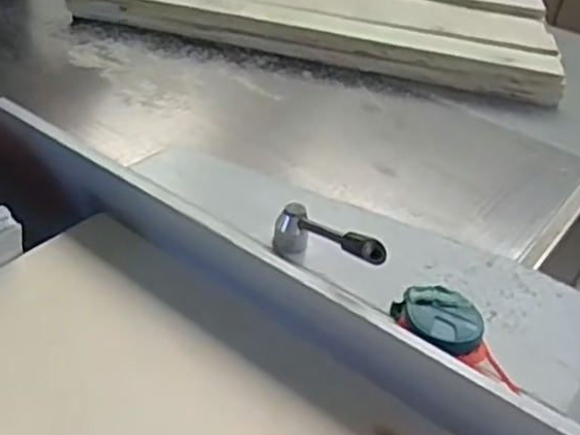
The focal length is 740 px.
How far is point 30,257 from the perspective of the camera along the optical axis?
2.213 ft

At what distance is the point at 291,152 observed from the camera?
934 millimetres

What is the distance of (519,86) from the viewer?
44.11 inches

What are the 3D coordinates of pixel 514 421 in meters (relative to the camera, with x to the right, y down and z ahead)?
(0.164, 0.149, 0.554)

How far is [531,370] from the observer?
2.053ft

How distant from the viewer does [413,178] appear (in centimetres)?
91.8

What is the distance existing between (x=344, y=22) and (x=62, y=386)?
0.764 m

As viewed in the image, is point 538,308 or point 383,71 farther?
point 383,71

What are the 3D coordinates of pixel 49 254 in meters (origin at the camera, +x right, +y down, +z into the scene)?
(-0.227, 0.035, 0.682)

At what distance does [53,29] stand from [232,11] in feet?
0.935

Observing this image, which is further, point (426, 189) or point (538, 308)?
point (426, 189)

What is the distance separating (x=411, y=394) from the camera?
23.51 inches

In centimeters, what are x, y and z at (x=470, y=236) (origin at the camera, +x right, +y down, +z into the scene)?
(20.0, 2.1, 83.5)

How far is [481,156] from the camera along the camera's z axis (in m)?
0.997

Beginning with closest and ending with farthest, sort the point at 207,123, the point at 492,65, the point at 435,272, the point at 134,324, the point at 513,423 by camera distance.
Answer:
the point at 513,423 → the point at 134,324 → the point at 435,272 → the point at 207,123 → the point at 492,65

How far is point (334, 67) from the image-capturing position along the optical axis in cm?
115.2

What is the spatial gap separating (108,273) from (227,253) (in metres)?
0.119

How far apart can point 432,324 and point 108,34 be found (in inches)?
30.43

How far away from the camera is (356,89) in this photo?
1.103m

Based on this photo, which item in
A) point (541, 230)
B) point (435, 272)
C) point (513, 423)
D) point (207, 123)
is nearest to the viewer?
point (513, 423)

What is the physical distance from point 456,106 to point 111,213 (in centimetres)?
59.6

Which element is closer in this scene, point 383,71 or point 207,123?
point 207,123

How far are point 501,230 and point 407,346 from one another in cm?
31.8
